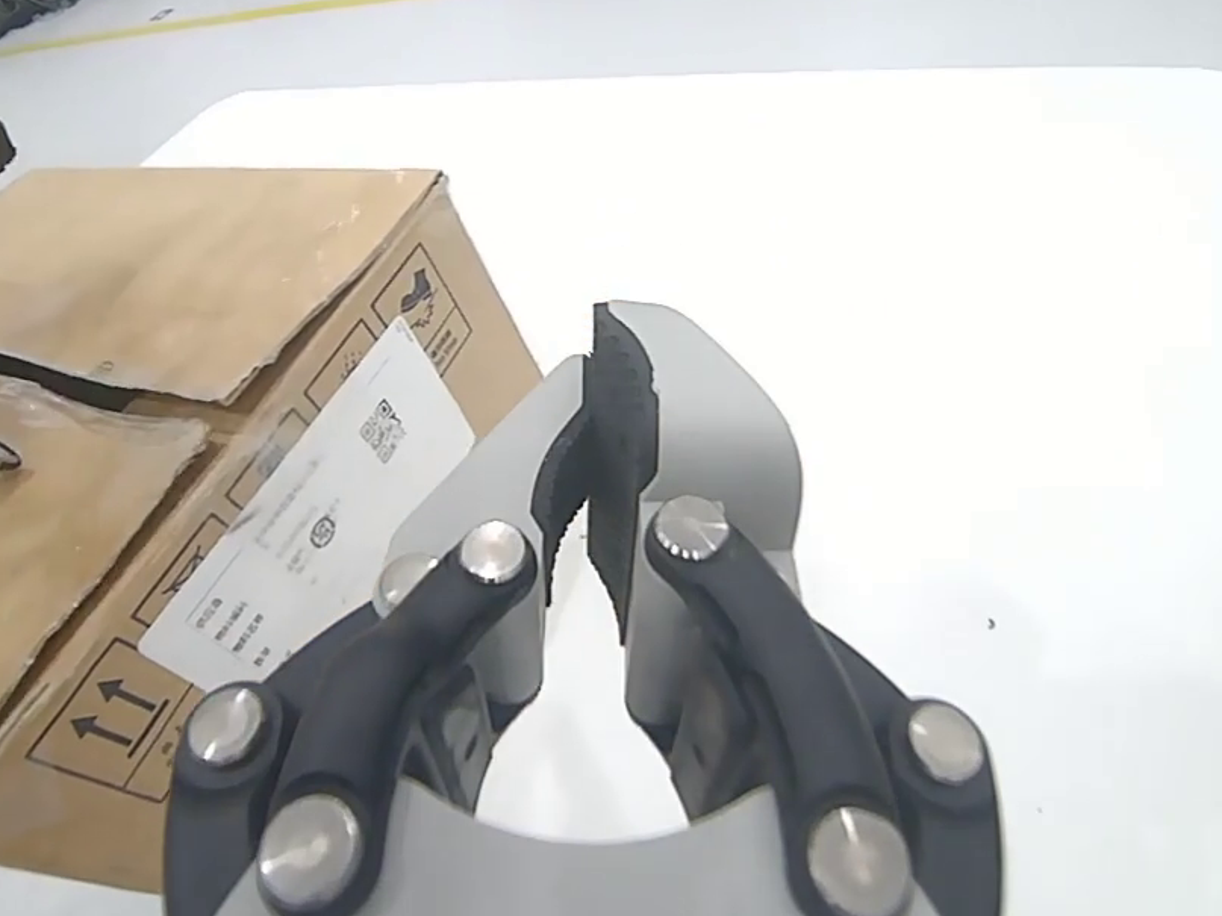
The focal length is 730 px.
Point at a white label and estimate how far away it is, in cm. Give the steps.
Pixel: (303, 553)
Edge pixels: (200, 685), (442, 380)
Size in pixels = √((442 - 200)² + (685 - 380)²) = 389 px
True size ≈ 13.0 cm
Depth = focal length × true size / size in pixels = 730 × 13.0 / 389 = 24.4 cm
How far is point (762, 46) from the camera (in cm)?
182.7
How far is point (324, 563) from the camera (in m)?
0.252
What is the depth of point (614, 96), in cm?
60.3
